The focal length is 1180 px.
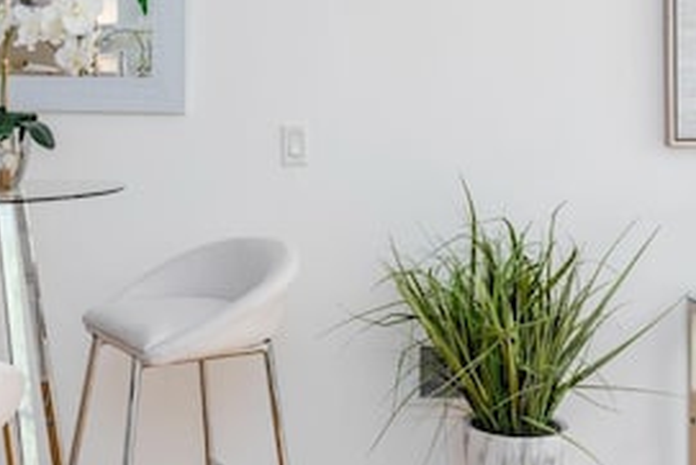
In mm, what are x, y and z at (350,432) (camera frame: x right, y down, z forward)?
(1, 557, 3402)

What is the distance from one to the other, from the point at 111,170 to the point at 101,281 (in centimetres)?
31

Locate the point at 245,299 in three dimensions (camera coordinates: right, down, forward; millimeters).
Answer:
(-228, 146, 2617)

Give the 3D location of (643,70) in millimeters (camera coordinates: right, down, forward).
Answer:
(821, -457, 3369)

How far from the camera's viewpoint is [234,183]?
3.30 m

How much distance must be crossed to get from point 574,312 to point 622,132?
61 centimetres

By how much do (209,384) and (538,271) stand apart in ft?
3.18

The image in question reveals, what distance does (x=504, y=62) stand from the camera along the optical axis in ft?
11.0

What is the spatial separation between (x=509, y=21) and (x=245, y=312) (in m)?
1.25

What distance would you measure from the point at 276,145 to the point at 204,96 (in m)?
0.24

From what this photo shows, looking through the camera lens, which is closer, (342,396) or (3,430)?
(3,430)

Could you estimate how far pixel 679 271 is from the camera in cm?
344

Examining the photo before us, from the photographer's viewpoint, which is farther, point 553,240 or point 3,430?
point 553,240

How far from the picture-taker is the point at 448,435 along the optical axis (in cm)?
344

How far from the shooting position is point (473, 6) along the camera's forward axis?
3.32 m

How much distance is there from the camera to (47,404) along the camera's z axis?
2.53 metres

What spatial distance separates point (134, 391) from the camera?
8.42 ft

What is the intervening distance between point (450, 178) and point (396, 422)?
703 millimetres

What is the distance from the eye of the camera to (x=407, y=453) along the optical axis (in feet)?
11.2

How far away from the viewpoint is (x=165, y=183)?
328 centimetres

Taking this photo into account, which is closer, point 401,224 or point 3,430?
point 3,430
